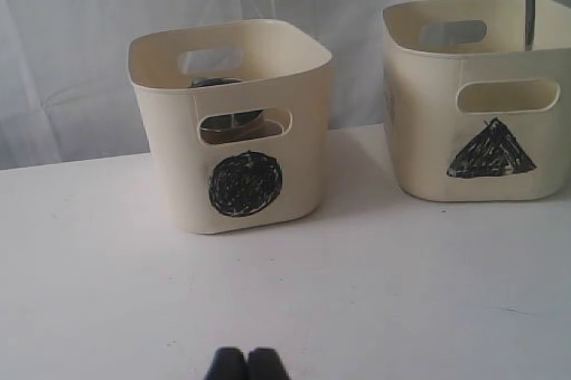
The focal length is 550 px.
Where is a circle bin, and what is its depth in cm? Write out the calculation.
Location: (261, 179)
Opposite edges: (148, 138), (328, 113)
Apparent size = √((328 − 148)² + (138 − 113)²) = 182 px
Real size ≈ 15.8 cm
Depth = focal length × real size ÷ apparent size = 550 × 15.8 ÷ 182 = 47.7 cm
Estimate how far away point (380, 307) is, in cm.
41.3
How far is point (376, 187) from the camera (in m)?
0.579
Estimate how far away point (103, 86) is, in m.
0.738
